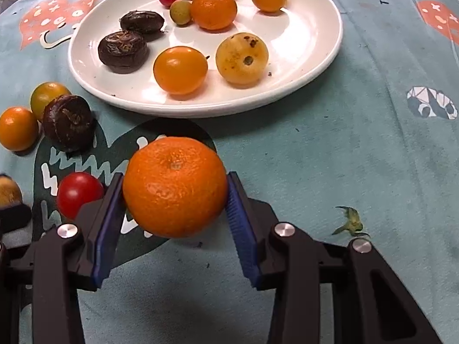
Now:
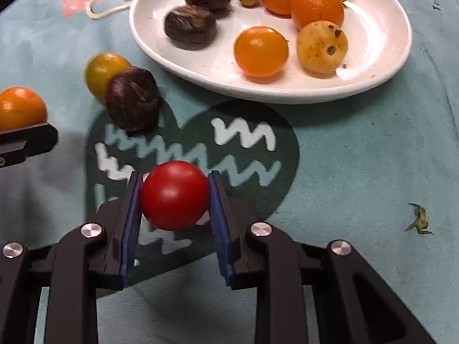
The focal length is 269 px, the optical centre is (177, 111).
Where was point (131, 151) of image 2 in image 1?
[69, 170]
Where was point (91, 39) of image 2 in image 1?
[43, 68]
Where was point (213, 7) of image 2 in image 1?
[146, 29]
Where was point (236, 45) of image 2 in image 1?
[154, 66]
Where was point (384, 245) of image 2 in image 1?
hidden
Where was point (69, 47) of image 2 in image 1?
[24, 77]
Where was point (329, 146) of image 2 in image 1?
[248, 155]
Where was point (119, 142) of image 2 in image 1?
[60, 162]
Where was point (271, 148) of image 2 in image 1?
hidden
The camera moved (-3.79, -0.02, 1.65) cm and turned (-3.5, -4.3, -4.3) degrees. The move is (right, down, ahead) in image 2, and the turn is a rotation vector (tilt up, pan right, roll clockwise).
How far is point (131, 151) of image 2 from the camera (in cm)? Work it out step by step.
Same point in image 1: (69, 170)
Lens distortion: too large to triangulate
Estimated depth ≈ 17.6 cm
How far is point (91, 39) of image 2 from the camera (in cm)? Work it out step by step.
Same point in image 1: (43, 68)
Lens distortion: too large to triangulate
Estimated depth ≈ 27.6 cm
